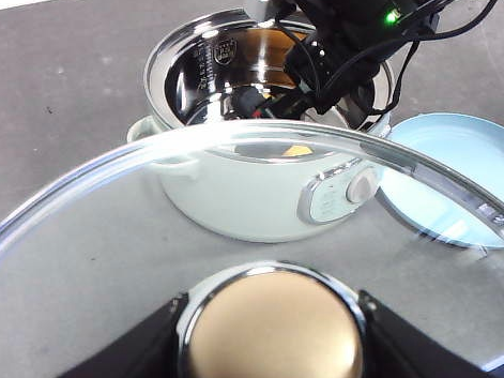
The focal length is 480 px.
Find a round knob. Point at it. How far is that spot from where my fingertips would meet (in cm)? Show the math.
Where the fingertips would meet: pixel (272, 307), depth ~ 13.3 cm
Round knob: pixel (363, 186), depth ~ 43.6 cm
Ahead = object depth - fingertip depth = 43.6 - 13.3 = 30.3 cm
Right of the fingertips ~ 8.2 cm
Down from the fingertips ~ -4.7 cm
Total distance = sqrt(ahead**2 + right**2 + down**2) = sqrt(30.3**2 + 8.2**2 + (-4.7)**2) = 31.7 cm
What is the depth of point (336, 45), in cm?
39.4
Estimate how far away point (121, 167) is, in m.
0.18
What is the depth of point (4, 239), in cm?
16.2
